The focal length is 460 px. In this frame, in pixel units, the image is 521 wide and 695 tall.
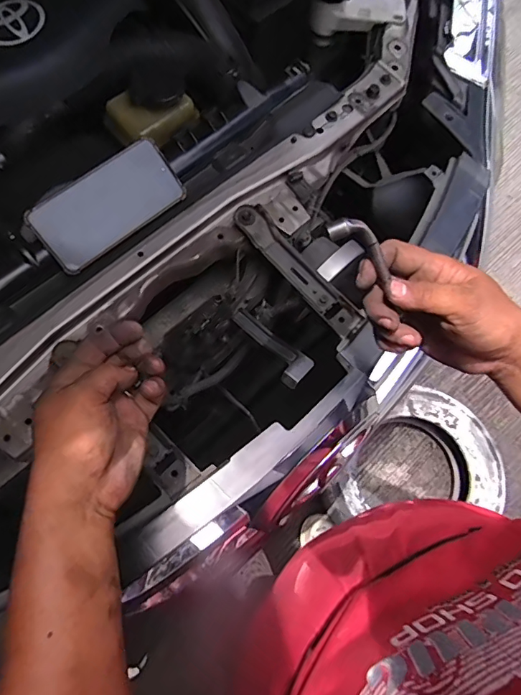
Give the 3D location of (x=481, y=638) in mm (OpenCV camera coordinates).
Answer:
(120, 158, 252)

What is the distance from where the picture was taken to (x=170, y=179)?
54.2 cm

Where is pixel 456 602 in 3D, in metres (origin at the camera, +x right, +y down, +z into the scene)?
(0.124, 0.161, 0.295)

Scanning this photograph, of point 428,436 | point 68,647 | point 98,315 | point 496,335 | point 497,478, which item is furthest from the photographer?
point 428,436

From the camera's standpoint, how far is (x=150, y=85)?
0.57m

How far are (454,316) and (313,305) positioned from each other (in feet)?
0.70

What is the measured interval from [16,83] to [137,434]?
47.5 cm

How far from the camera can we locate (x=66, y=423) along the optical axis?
0.32m

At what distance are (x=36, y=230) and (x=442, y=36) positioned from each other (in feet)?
2.04

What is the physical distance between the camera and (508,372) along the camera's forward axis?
412 millimetres

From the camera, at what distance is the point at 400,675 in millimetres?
243

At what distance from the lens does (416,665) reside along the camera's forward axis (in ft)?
0.81

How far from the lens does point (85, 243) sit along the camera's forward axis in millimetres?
511

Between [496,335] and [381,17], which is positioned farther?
[381,17]

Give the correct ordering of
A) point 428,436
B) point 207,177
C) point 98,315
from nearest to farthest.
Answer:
point 98,315
point 207,177
point 428,436

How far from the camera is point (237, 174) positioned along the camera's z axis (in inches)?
22.64

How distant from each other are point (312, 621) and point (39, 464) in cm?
24.9

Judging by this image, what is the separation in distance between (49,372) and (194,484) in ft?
0.63

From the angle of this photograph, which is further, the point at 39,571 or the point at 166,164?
the point at 166,164

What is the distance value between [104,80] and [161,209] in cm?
18.8

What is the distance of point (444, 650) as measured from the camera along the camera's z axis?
251 millimetres

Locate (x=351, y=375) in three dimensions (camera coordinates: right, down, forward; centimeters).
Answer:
(10.2, 3.2, 52.2)
